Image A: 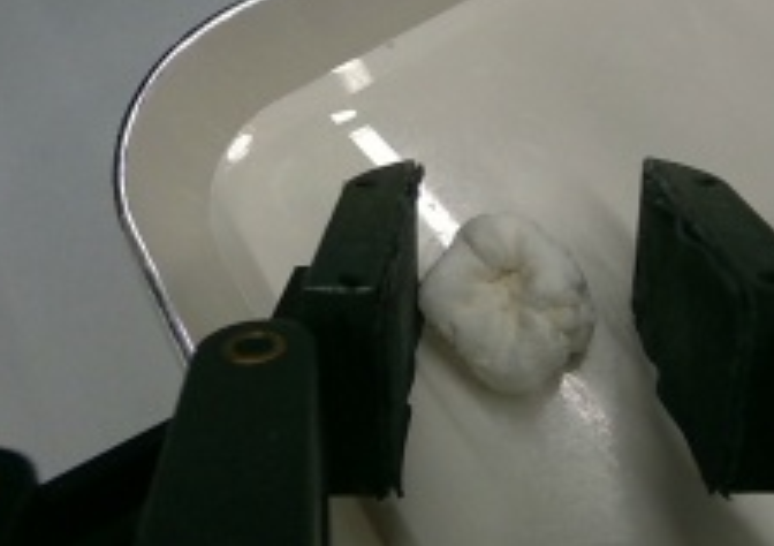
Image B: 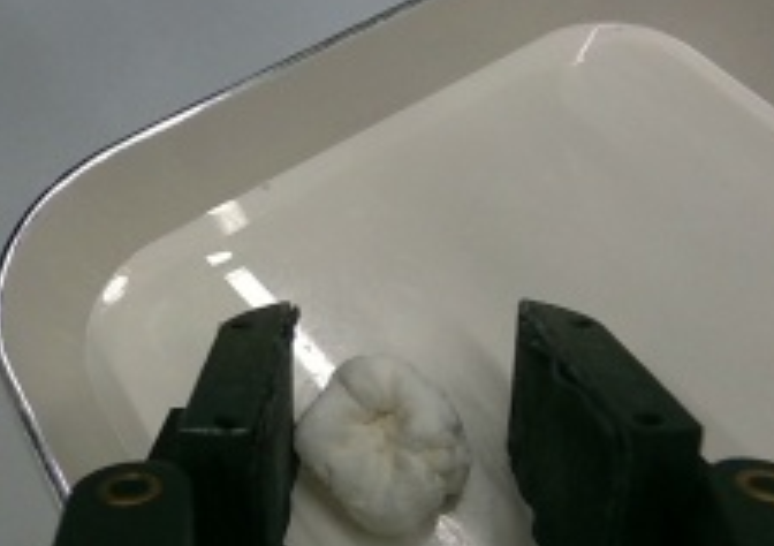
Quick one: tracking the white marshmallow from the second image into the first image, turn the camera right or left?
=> right
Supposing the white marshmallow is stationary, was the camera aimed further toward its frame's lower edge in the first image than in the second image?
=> yes
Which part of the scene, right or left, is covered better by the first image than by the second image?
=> left
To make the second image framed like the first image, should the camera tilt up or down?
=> down
